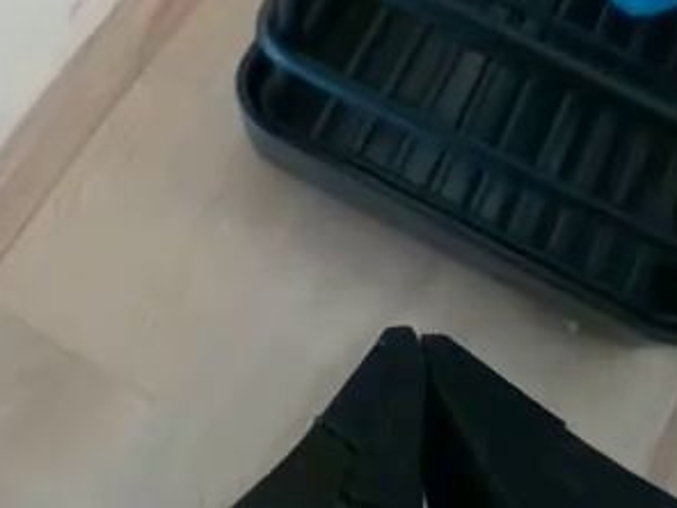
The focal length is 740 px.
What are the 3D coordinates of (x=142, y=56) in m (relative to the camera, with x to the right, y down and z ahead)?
(-0.044, -0.045, 0.166)

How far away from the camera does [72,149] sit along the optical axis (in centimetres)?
15.6

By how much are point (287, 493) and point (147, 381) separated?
0.09 meters

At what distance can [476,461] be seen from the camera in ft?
0.23

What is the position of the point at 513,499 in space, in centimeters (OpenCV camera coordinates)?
(1.5, 2.1, 6.3)

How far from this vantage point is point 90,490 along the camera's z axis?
5.34 inches

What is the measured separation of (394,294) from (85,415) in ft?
0.21

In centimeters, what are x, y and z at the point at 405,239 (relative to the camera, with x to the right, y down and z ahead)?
(1.5, -0.3, 16.1)

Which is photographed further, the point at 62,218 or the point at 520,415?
the point at 62,218

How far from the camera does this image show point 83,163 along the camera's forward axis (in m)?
0.16

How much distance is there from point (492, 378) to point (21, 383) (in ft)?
0.31

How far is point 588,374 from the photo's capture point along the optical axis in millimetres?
159

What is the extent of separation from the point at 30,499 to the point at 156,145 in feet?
0.24

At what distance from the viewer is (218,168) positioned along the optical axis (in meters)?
0.16

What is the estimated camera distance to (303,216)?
160 mm

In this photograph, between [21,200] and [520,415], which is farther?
[21,200]

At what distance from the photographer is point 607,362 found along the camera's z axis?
0.526 ft

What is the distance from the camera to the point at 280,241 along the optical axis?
0.16 metres

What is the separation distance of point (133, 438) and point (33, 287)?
36 mm

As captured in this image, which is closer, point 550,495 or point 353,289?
point 550,495

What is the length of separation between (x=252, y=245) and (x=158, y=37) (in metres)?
0.05
